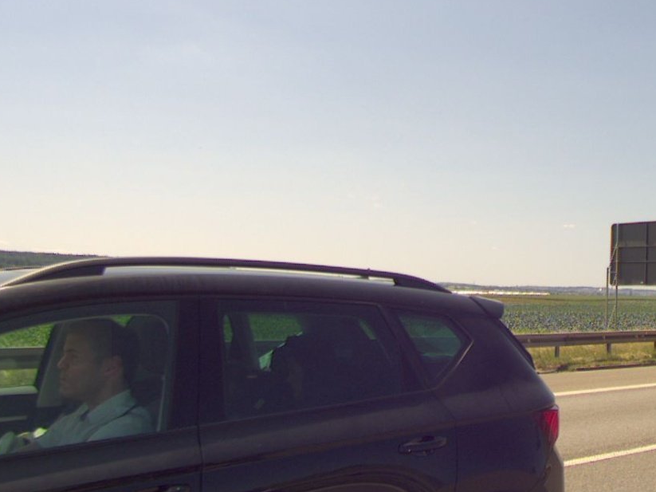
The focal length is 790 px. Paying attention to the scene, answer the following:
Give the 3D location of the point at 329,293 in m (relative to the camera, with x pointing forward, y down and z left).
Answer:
(2.81, 0.16, -0.01)

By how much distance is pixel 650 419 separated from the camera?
31.1ft

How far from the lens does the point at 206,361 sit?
2.48m

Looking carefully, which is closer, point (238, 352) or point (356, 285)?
point (238, 352)

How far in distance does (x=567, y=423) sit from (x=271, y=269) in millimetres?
6955

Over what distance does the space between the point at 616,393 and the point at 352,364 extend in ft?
34.0

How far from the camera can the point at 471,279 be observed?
11.0 feet

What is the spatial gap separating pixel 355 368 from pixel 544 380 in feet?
39.7

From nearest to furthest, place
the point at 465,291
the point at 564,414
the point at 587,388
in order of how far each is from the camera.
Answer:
1. the point at 465,291
2. the point at 564,414
3. the point at 587,388

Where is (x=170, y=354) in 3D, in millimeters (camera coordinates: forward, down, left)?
(3178, 409, 592)

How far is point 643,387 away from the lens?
1301 cm

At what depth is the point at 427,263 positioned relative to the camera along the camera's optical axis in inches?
126

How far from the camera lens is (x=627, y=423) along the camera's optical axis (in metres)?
9.10

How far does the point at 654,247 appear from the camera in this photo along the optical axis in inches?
947

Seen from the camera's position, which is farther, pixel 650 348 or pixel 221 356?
pixel 650 348

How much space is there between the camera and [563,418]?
966 cm

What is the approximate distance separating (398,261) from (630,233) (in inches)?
937

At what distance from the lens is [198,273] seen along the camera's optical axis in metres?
3.76

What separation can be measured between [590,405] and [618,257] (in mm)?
15850

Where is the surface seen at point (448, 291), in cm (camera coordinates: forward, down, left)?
(307, 17, -48)

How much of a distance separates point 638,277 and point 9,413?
24.6 m

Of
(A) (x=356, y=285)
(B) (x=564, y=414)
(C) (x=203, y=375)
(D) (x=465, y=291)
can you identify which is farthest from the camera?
(B) (x=564, y=414)

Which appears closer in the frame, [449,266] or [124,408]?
[449,266]
